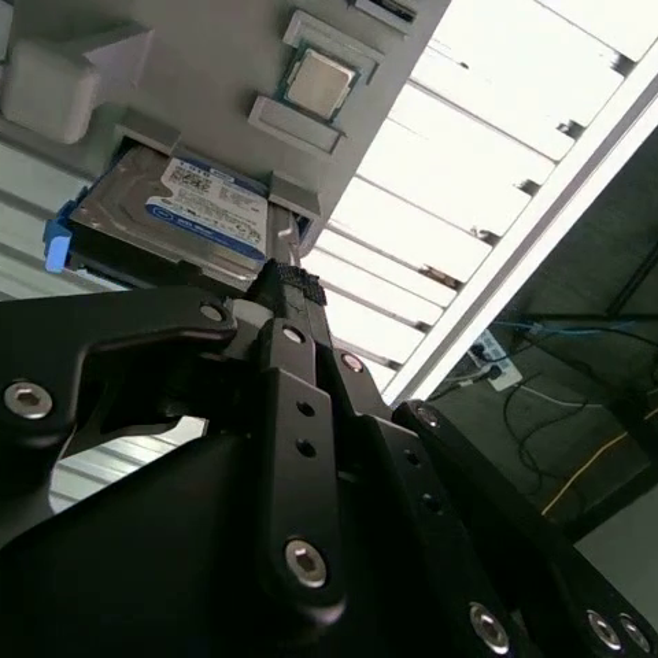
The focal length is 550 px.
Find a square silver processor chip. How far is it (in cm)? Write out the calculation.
Pixel: (318, 81)
Edges: (291, 70), (346, 98)
Apparent size = sqrt((346 - 291)^2 + (98 - 70)^2) = 62 px
True size ≈ 3.5 cm
Depth = focal length * true size / apparent size = 550 * 3.5 / 62 = 31.0 cm
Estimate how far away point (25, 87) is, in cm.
19.3
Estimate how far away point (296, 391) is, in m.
0.097
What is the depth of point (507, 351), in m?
1.376
